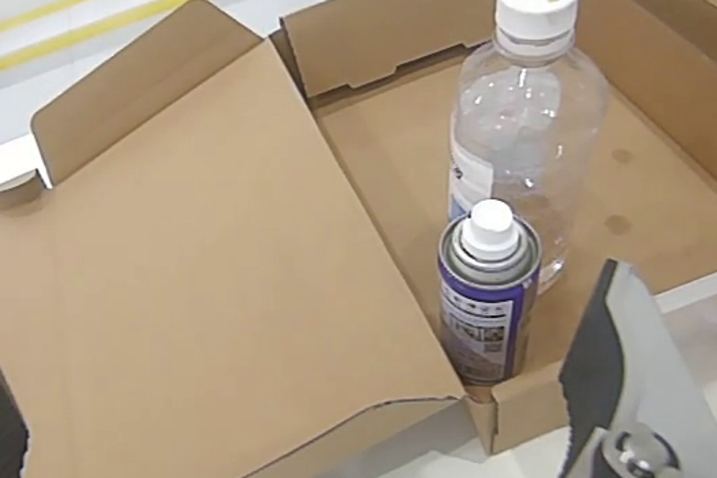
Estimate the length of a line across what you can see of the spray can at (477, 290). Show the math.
Actual size ≈ 4.2 cm
Edges: (440, 284), (534, 301)
Apparent size = √((534 - 440)² + (301 - 284)²) = 96 px
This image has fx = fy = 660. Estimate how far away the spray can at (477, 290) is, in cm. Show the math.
Distance = focal length × actual size / apparent size = 660 × 4.2 / 96 = 28.9 cm
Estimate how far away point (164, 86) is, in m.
0.49
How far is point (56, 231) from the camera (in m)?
0.48
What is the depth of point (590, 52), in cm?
47.0
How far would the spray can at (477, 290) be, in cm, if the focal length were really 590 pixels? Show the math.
Distance = focal length × actual size / apparent size = 590 × 4.2 / 96 = 25.8 cm
